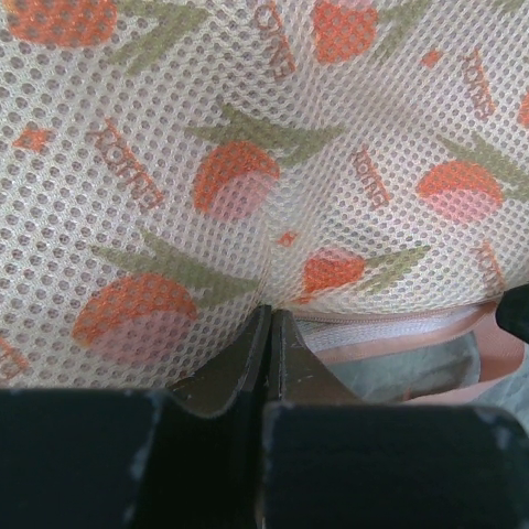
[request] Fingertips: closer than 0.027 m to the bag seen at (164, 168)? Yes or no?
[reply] no
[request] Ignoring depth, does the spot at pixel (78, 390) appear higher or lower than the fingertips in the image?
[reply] lower
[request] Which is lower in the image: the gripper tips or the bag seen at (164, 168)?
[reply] the gripper tips
